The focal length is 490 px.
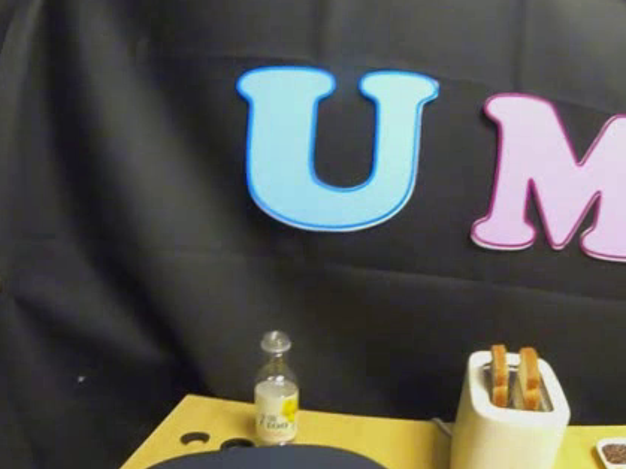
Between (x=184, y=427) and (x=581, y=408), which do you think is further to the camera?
(x=581, y=408)

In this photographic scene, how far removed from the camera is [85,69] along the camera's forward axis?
0.777 m

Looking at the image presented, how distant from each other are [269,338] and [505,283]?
0.426 meters

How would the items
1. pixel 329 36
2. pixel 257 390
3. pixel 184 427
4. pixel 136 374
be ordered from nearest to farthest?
pixel 257 390, pixel 184 427, pixel 329 36, pixel 136 374

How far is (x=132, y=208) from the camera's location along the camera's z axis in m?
0.793

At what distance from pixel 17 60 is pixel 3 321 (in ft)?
1.912

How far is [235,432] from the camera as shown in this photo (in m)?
0.677

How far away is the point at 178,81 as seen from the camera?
30.97 inches

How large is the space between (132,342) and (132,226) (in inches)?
9.65

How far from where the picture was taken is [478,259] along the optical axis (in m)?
0.774

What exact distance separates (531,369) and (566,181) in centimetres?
42.9

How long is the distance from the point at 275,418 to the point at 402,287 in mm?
331

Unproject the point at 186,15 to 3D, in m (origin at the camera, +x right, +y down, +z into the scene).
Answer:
(-0.241, -0.463, 0.775)

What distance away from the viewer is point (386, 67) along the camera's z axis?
29.90 inches

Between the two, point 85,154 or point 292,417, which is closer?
point 292,417

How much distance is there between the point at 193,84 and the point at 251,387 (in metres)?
0.621

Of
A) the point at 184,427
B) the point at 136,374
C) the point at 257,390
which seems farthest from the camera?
the point at 136,374

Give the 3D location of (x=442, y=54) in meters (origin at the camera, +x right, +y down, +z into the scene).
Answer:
(0.211, -0.360, 0.749)

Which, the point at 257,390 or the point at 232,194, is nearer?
the point at 257,390

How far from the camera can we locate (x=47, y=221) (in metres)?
0.805

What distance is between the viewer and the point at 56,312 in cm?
79.9

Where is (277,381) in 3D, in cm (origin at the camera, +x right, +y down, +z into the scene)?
(-5.2, 22.3, 61.2)

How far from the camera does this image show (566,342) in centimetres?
77.0
